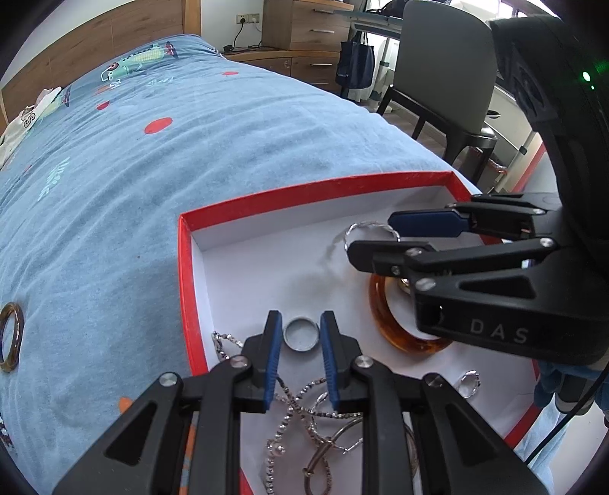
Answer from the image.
Prompt: What depth would a depth sensor at the camera report for pixel (179, 147), in meters? No need to be exact. Answer in a sentence.
Response: Pixel (179, 147) appears at a camera distance of 0.21 meters.

Prompt: How far does the camera sit from pixel (271, 351), in meters? No need to be exact. Answer in a sentence.
Response: Along the camera's viewing axis, pixel (271, 351) is 0.09 meters out.

Prompt: How far back from the lens is pixel (326, 63), in meters? No need to be exact. Answer in a sentence.
Response: The camera's distance to pixel (326, 63) comes out to 1.20 meters.

Prompt: Can you tell how far pixel (415, 235) is from the camera, in meters? No need to be exact. Answer in a sentence.
Response: Relative to the camera, pixel (415, 235) sits at a depth of 0.14 meters.

